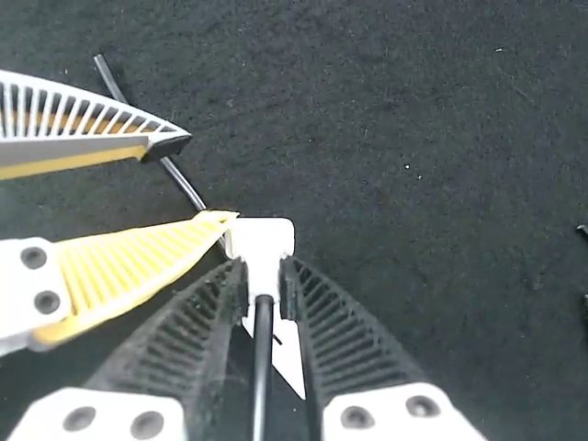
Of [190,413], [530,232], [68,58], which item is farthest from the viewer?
[530,232]

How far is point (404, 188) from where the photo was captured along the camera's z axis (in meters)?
0.220

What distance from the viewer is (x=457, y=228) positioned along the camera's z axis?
0.223m

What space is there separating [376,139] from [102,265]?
0.156 metres

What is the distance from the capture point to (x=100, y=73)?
204 mm

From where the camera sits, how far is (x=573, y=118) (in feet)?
0.785

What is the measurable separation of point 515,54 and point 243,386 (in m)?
0.232

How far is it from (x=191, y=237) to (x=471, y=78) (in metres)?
0.186

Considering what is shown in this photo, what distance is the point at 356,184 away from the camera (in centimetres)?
21.7

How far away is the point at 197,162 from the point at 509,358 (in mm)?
191

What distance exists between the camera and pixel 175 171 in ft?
0.671

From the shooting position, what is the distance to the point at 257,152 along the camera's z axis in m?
0.211

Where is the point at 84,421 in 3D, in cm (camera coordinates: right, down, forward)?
(-3.5, 3.5, 7.1)

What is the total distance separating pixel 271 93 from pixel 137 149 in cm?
9.7

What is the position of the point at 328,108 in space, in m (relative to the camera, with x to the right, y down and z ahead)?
(0.020, -0.055, 0.218)

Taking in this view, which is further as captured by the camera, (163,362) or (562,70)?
(562,70)

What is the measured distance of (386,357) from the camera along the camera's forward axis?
3.40 inches

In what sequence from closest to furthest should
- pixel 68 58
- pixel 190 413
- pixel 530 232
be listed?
1. pixel 190 413
2. pixel 68 58
3. pixel 530 232

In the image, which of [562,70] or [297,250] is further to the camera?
[562,70]

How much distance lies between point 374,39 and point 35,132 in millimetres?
176

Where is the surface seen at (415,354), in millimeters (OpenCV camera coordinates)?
(64, 71, 213)

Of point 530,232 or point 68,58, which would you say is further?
point 530,232

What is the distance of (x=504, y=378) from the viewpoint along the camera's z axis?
0.717 feet
